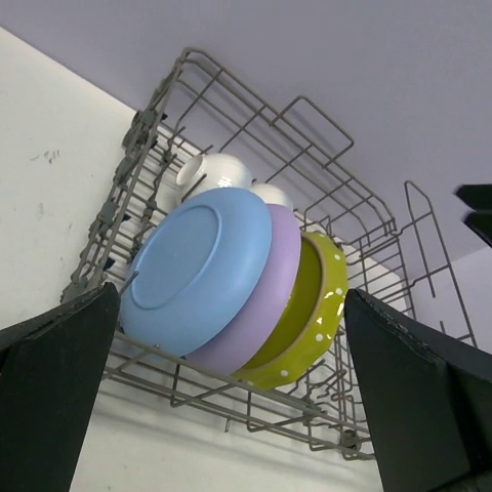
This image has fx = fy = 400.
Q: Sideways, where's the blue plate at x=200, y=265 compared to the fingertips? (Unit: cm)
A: Left: 3.4 cm
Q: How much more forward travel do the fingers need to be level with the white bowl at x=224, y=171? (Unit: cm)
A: 32.9 cm
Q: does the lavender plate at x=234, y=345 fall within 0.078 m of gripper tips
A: Nope
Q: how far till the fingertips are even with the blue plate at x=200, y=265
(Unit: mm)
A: 124 mm
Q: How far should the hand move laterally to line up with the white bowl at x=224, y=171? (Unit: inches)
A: Left: 1.0 in
